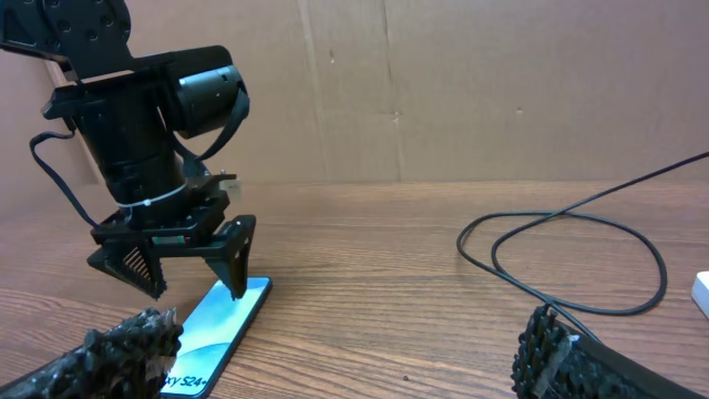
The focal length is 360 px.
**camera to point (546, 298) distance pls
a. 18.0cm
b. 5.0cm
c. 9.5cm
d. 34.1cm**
d.

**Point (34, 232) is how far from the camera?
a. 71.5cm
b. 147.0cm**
a.

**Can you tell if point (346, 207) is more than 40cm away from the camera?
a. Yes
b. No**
a.

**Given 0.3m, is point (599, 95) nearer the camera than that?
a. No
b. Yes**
a.

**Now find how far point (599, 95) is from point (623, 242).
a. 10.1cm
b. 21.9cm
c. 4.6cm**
b.

